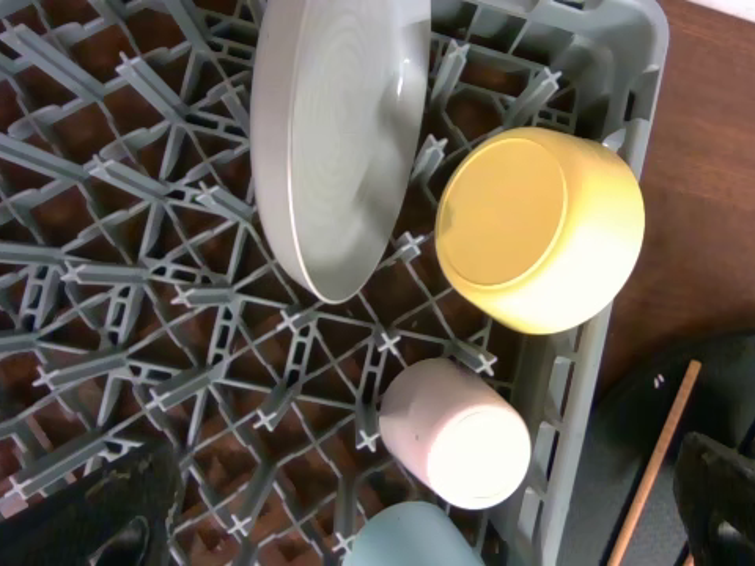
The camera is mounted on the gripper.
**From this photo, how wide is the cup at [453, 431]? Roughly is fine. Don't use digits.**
Fifty-nine millimetres.

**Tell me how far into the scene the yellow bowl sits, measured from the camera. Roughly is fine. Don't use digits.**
Two hundred fifty-one millimetres.

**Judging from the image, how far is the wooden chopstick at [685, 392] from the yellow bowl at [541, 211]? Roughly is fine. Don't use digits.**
Two hundred twenty-four millimetres.

